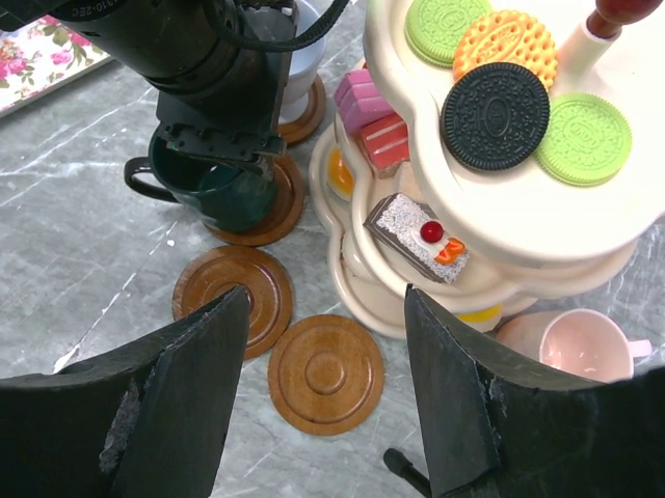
Prompt: Relative to where the hand is now, is the pale pink glossy mug left or right?
Response: right

Prompt: What's the along-axis gap between the gripper tips and the pale pink glossy mug in cm? No need to be exact.
Response: 10

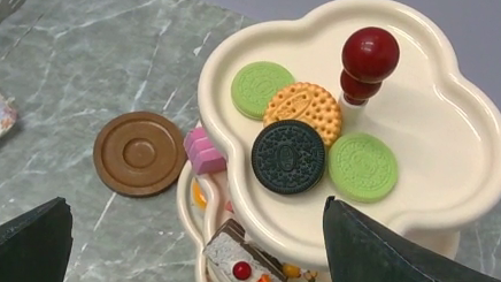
Prompt: Relative to where the hand is now, is the orange biscuit at column 305, row 103 left or right?
Response: right

Prompt: What's the along-axis gap between the gripper tips and the orange biscuit at column 305, row 103 in cm? No need to be exact.
Response: 12

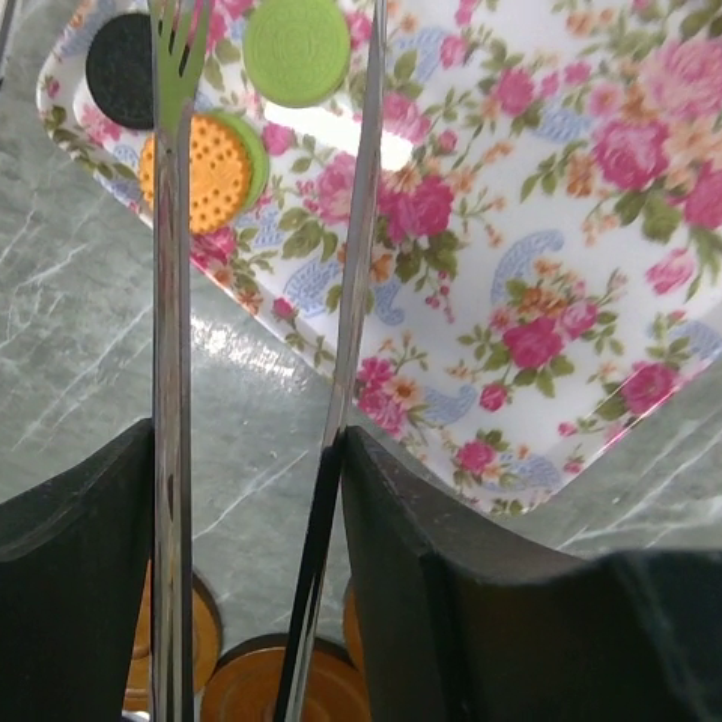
Prompt: Relative to where the hand is now, is the floral tray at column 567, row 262 left or right?
Response: right

Prompt: What's the along-axis gap between the gripper tips and the floral tray in cm? No need to be exact.
Response: 12

